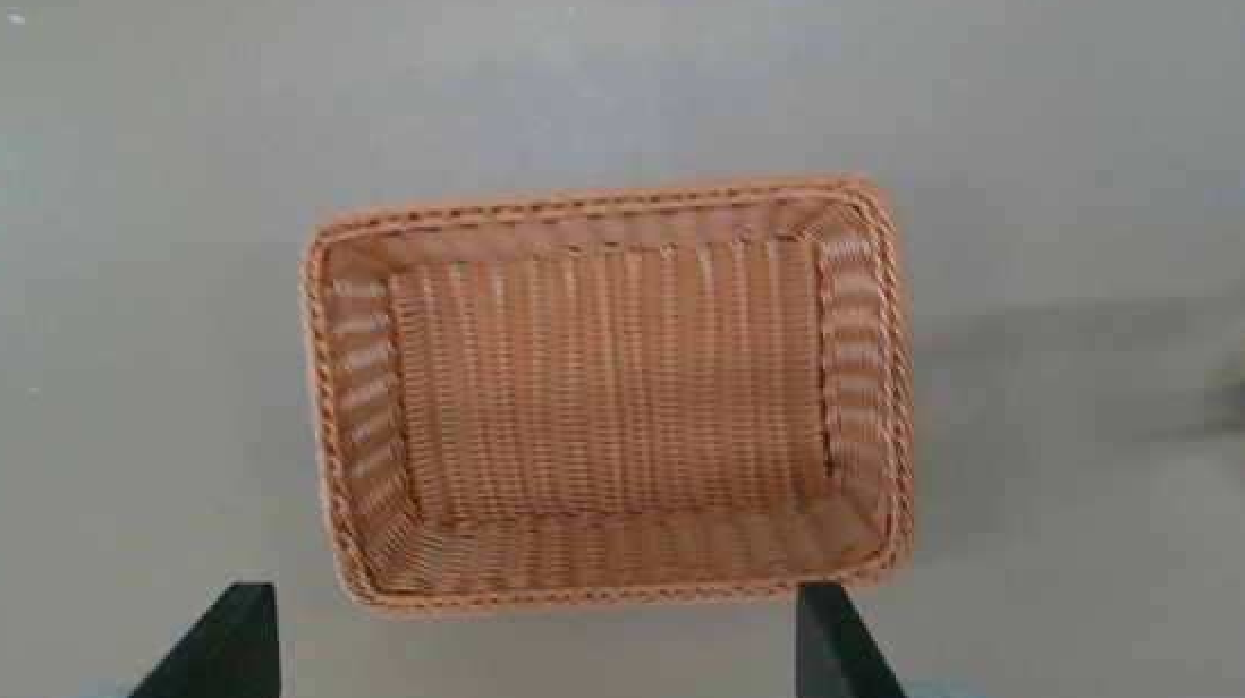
<question>What's the range from the camera to the brown basket?
A) 20 centimetres
B) 57 centimetres
C) 34 centimetres</question>
<answer>B</answer>
<question>Does the brown basket fit in 40 centimetres of space side to side?
A) Yes
B) No</question>
<answer>A</answer>
<question>What's the overall length of the brown basket?
A) 63 centimetres
B) 34 centimetres</question>
<answer>B</answer>
